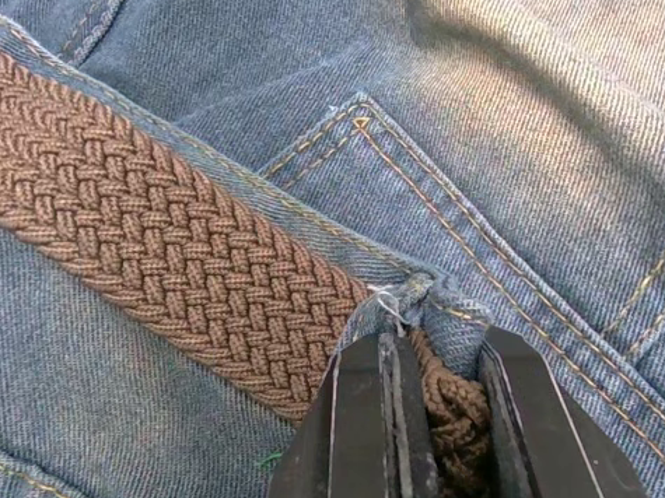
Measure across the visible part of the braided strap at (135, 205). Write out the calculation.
Real span: about 3.1 cm
Edge pixels: (84, 280), (173, 151)
Apparent span = sqrt((173 - 84)^2 + (280 - 151)^2) = 157 px
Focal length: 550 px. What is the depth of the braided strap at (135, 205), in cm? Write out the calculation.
Distance from the camera = focal length * real span / apparent span = 550 * 3.1 / 157 = 10.9 cm
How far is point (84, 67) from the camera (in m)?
0.150
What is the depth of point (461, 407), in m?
0.075
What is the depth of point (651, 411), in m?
0.097
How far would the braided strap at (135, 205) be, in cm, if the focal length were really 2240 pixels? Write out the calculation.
Distance from the camera = focal length * real span / apparent span = 2240 * 3.1 / 157 = 44.2 cm
